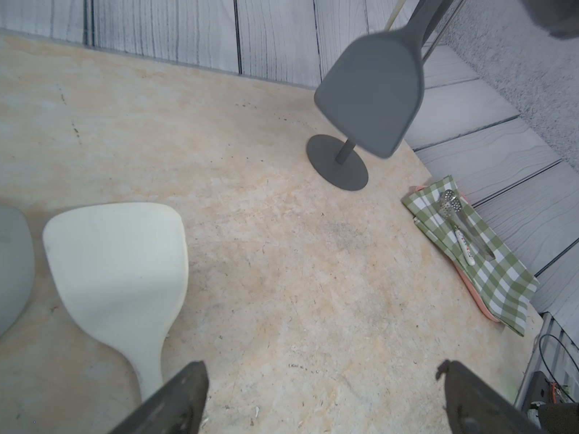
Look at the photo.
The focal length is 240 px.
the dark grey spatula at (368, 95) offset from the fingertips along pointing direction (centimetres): 23
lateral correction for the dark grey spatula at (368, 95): right
